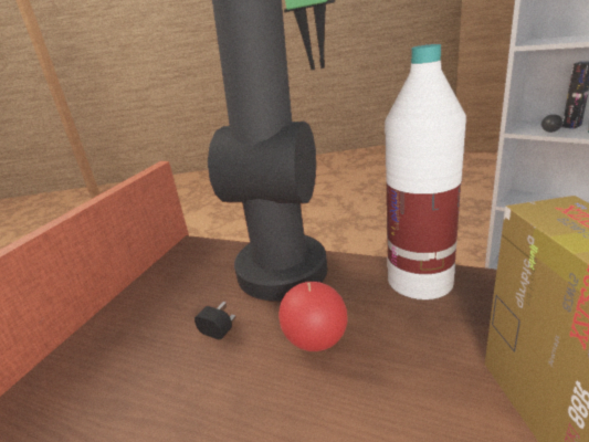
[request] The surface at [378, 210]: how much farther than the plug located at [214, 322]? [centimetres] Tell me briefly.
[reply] Approximately 164.4 centimetres.
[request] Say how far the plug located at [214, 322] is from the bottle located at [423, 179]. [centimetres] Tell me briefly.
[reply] About 30.6 centimetres.
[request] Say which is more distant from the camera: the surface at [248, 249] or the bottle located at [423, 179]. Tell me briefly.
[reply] My answer is the surface at [248, 249].
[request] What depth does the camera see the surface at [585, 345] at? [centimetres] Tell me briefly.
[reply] I'd say 27.7 centimetres.
